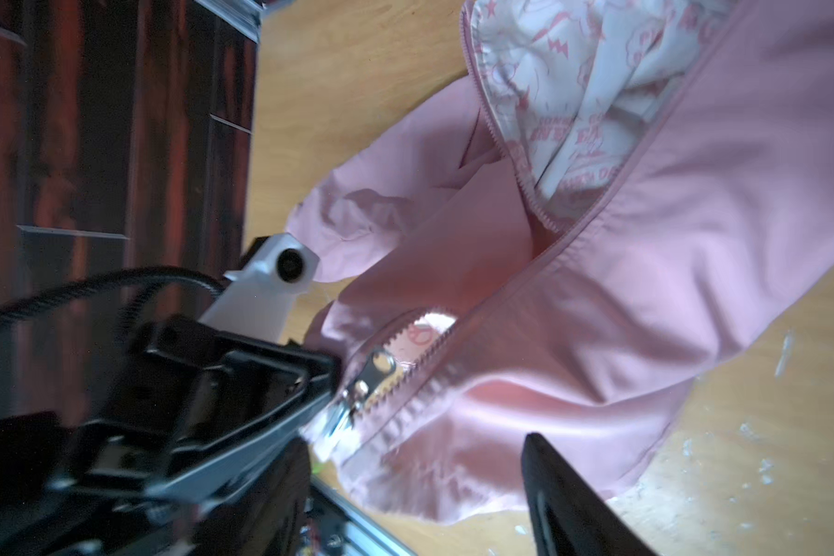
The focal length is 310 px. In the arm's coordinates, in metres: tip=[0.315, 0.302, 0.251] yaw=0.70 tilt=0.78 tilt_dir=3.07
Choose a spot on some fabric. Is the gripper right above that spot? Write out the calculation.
Fabric: pixel (602, 306)
Where the gripper would land: (556, 341)
Gap right in the picture ~ 0.042 m
Gap up in the picture ~ 0.036 m
Picture right, in the arm's axes = (cos(yaw), sin(yaw)) = (cos(0.70), sin(0.70)) = (0.765, 0.644)
Picture up, in the arm's axes = (-sin(yaw), cos(yaw)) = (-0.644, 0.765)
Move = gap right * picture right + gap up * picture up = 0.042 * (0.765, 0.644) + 0.036 * (-0.644, 0.765) = (0.009, 0.055) m
New position = tip + move = (0.315, 0.302) + (0.009, 0.055) = (0.324, 0.357) m
Length of the move = sqrt(0.009**2 + 0.055**2) = 0.056 m
Lined up (within 0.02 m)? 0.056 >= 0.02, so no
